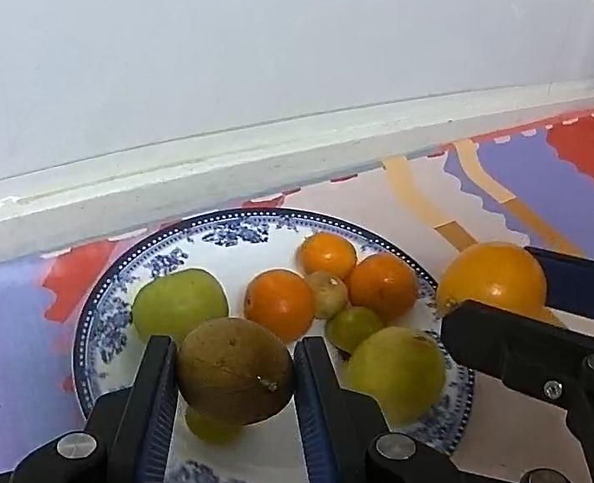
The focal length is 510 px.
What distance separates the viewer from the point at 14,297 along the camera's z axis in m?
0.273

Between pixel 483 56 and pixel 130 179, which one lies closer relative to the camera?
pixel 130 179

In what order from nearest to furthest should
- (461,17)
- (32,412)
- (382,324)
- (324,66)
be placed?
(32,412)
(382,324)
(324,66)
(461,17)

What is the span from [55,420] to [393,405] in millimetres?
165

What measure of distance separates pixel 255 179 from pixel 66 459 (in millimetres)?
299

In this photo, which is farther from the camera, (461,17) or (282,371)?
(461,17)

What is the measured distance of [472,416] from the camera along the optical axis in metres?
0.260

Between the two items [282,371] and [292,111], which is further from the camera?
[292,111]

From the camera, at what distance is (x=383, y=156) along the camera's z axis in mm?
417

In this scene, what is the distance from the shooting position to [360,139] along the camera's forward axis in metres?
0.392

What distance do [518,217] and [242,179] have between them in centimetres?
23.9

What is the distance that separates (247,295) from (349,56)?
0.642 feet

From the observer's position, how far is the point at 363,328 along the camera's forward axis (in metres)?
0.268

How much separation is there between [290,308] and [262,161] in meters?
0.130

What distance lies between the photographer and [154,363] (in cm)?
10.5

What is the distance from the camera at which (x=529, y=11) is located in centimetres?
43.0

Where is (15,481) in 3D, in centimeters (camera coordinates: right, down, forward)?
(-4.2, 3.8, 6.4)

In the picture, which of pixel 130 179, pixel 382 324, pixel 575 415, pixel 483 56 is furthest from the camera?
pixel 483 56

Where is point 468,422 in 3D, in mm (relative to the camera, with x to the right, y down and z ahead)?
(96, 99, 257)

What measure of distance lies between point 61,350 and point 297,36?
0.246 metres

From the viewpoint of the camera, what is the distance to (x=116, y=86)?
27.7cm

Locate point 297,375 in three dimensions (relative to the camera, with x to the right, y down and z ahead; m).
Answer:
(0.001, 0.030, 0.114)

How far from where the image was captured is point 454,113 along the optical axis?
44.7cm
